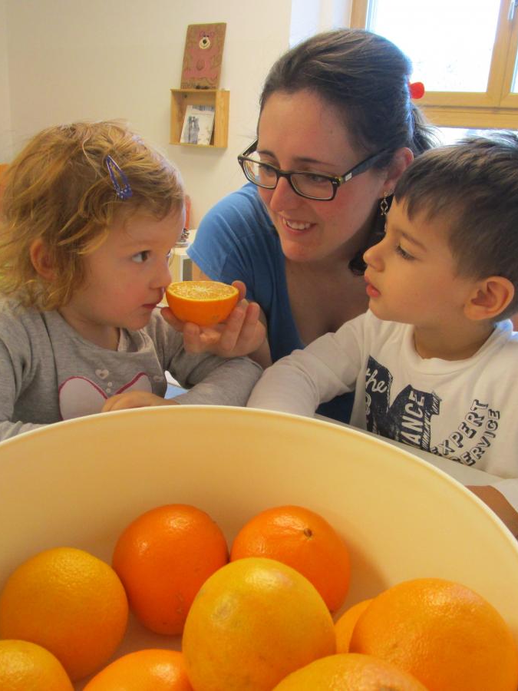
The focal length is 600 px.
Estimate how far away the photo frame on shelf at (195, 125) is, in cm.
450.4
